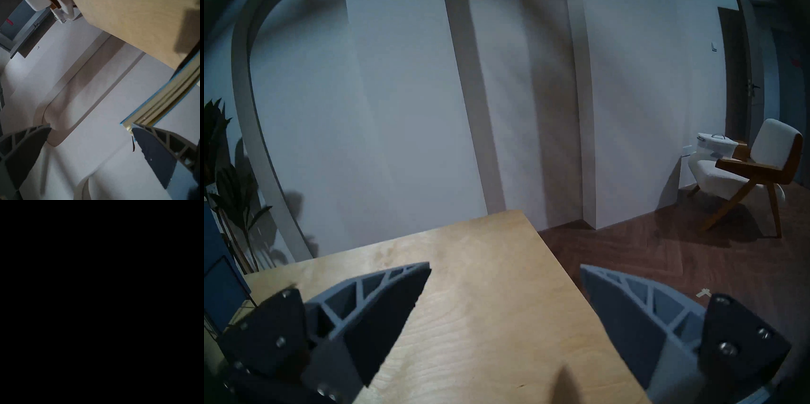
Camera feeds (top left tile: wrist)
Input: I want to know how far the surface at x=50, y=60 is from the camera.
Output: 2.07 m
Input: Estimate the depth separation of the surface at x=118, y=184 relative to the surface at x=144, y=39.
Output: 0.87 m
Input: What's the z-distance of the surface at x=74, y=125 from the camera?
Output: 1.73 m
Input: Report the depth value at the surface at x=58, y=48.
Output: 2.08 m
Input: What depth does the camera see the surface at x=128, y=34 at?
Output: 0.45 m
